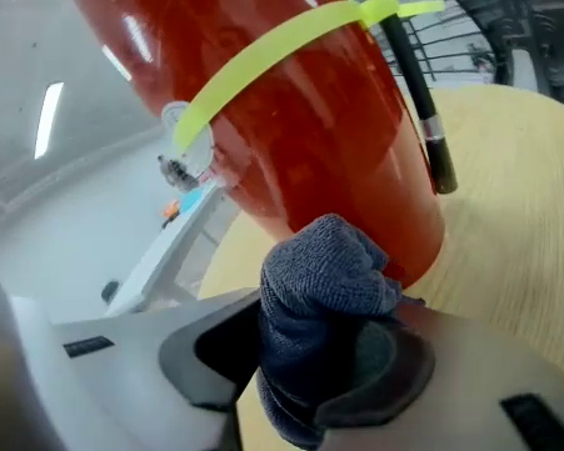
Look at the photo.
Looking at this photo, what's the depth of the spot at [221, 264] in cm? No need to be exact. Don't use digits.
Answer: thirty-seven centimetres
Tell me the distance from the camera to the spot at [185, 227]. Measure in cm. No need to be exact. Don't use digits.
Answer: sixty-eight centimetres
Tell me how far into the scene the spot at [139, 111] sits, measured from the camera. Measure in cm. No need to be exact. Don't use digits.
Answer: four hundred seventeen centimetres
So how far away from us is the spot at [148, 218] in this picture in cm? No need to be exact. Don't use digits.
Answer: four hundred sixteen centimetres
Compute the depth of the spot at [128, 116] in camera coordinates. Measure in cm. No need to be exact. Don't use digits.
Answer: three hundred eighty-one centimetres
